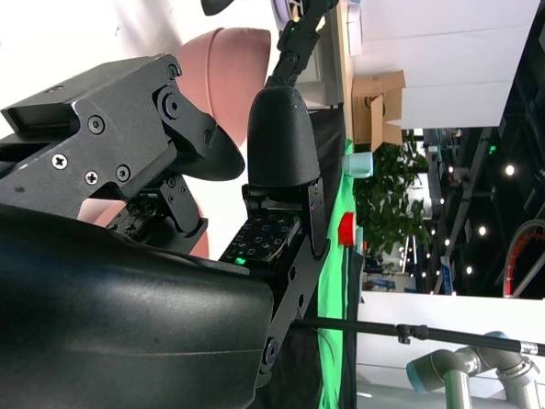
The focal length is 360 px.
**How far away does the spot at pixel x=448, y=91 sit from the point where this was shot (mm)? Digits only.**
2192

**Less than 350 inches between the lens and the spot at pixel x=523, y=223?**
Yes.

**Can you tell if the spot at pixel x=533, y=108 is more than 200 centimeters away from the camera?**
Yes.

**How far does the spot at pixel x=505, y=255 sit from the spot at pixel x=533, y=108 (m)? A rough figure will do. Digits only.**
1.77

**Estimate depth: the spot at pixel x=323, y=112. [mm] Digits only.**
1143

